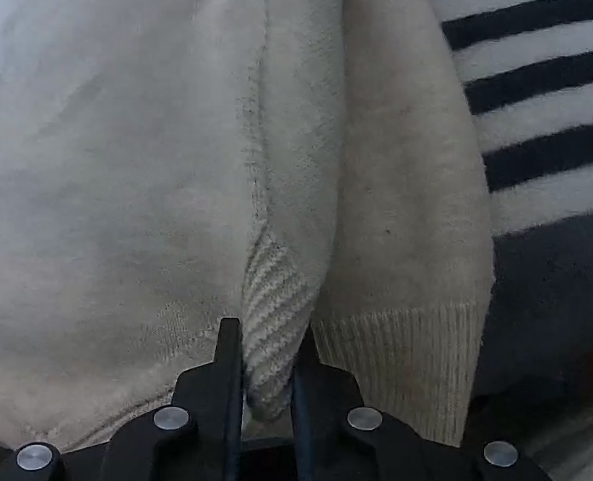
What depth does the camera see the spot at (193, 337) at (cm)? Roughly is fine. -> 13 centimetres
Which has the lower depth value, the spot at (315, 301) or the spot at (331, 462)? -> the spot at (331, 462)
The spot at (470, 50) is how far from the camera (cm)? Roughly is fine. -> 13 centimetres
